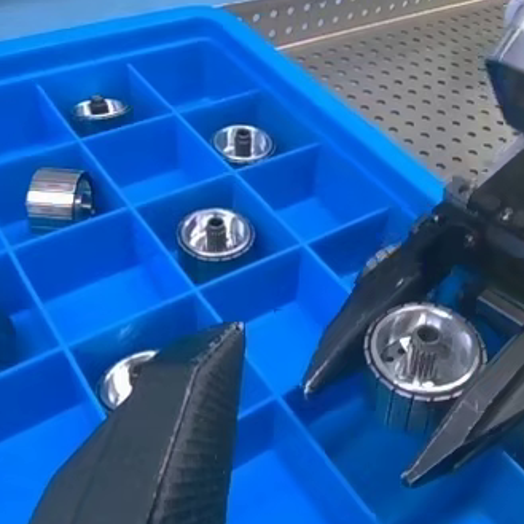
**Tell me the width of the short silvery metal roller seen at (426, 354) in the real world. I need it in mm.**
32

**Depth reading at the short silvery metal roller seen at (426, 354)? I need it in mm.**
180

